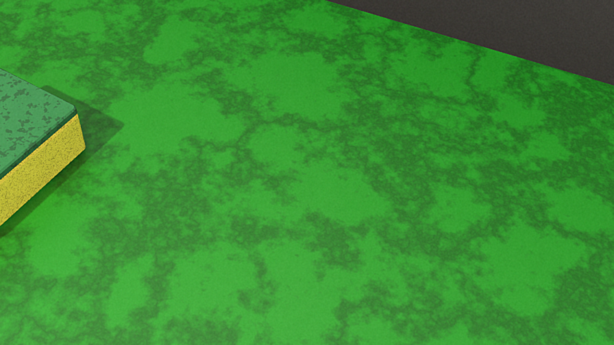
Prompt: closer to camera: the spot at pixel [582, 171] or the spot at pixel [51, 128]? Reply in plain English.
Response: Of the spot at pixel [582, 171] and the spot at pixel [51, 128], nearest the camera position is the spot at pixel [51, 128].

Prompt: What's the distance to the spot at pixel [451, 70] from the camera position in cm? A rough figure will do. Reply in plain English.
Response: The distance from the camera to the spot at pixel [451, 70] is 52 centimeters.

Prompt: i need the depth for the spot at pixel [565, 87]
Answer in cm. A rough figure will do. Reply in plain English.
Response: The photo places the spot at pixel [565, 87] at a depth of 52 centimeters.

